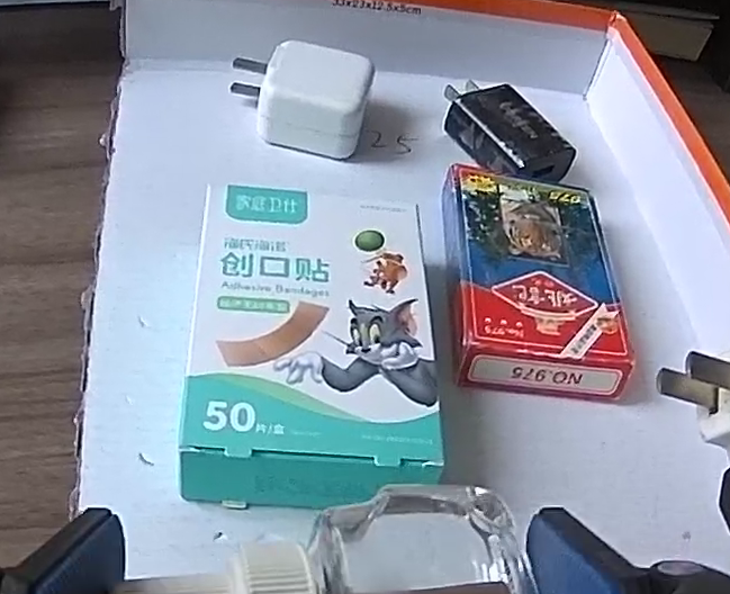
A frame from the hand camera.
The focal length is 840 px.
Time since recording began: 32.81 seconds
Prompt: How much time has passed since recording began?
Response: 32.81 seconds have passed since recording began.

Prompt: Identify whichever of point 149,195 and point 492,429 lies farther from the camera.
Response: point 149,195

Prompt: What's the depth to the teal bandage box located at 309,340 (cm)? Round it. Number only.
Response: 23

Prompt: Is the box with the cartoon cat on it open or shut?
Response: The box with the cartoon cat is shut.

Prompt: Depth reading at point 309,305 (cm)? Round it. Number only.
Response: 24

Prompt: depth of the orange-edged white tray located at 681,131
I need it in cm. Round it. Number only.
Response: 32

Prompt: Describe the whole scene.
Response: A shallow white box with an orange rim sits on a brown wood-grain surface. In it are a teal and white bandage box, a red and blue box marked 975, and white and black plug-in chargers, with part of another plug at the right edge. At the bottom, a clear bottle with a pale cap lies between the dark blue fingers of a gripper.

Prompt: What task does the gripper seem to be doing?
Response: Picking up or placing a clear bottle

